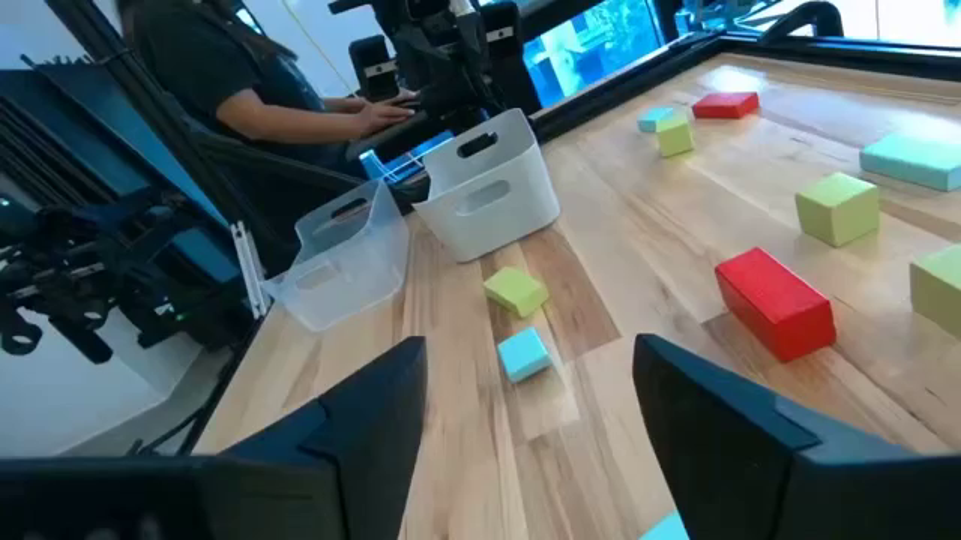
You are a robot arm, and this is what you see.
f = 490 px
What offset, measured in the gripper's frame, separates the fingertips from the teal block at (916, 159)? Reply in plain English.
26.3 centimetres to the right, 1.3 centimetres up and 22.0 centimetres forward in the hand's frame.
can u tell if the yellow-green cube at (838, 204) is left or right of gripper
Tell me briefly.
From what I can see, right.
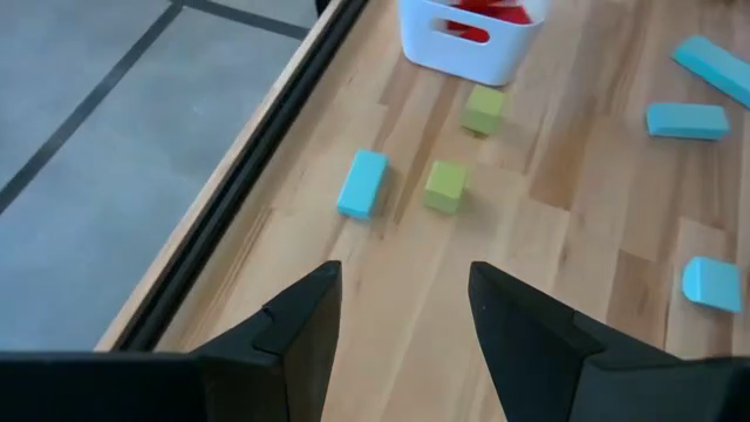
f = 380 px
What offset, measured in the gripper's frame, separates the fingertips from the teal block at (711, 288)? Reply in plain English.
23.5 centimetres to the right, 9.0 centimetres down and 14.5 centimetres forward in the hand's frame.
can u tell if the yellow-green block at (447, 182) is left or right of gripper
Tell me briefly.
From what I can see, right.
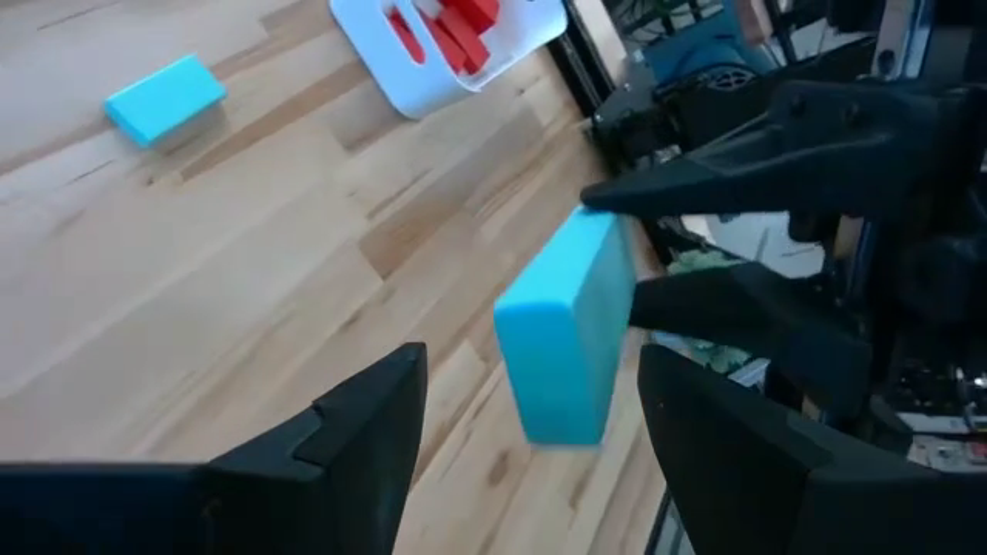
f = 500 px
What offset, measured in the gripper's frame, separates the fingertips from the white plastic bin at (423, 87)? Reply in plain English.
7.0 centimetres to the left, 6.6 centimetres up and 32.9 centimetres forward in the hand's frame.
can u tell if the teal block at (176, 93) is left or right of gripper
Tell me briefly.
From what I can see, left.
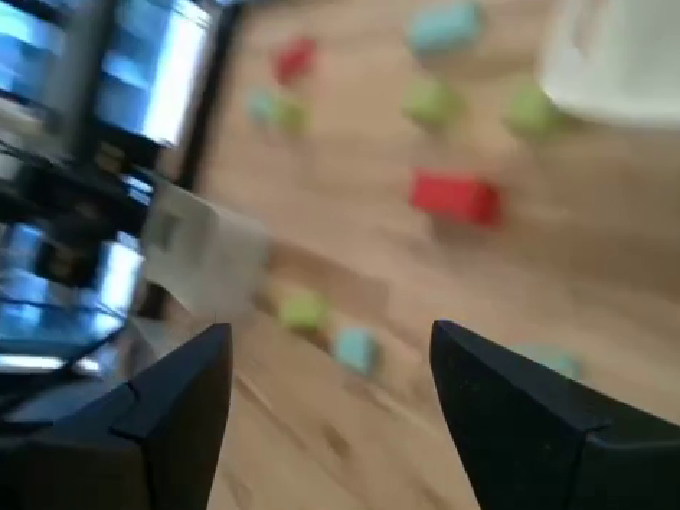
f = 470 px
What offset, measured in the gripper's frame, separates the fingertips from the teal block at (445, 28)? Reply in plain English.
11.7 centimetres to the right, 10.1 centimetres up and 34.1 centimetres forward in the hand's frame.
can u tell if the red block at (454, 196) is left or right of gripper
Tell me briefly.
From what I can see, right.
